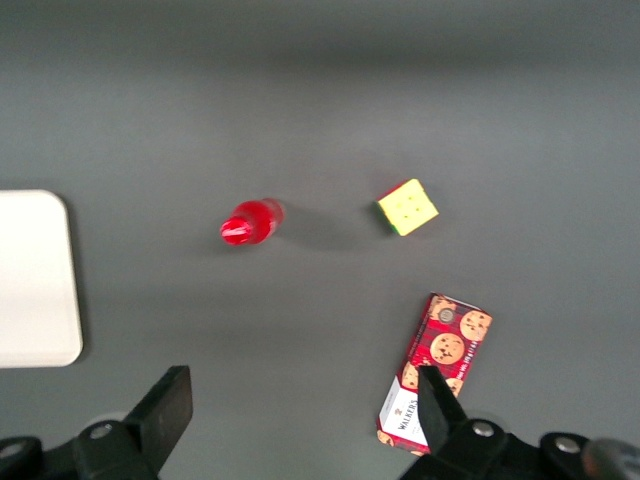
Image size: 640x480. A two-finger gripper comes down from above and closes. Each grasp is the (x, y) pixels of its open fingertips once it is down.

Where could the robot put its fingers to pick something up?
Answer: [[228, 194], [261, 258]]

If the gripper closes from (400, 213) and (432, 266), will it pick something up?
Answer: No

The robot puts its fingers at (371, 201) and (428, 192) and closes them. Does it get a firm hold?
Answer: Yes

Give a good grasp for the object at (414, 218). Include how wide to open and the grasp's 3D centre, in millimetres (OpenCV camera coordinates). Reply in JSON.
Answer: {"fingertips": [[379, 222], [427, 190]], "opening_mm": 79, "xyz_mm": [109, -47, 538]}

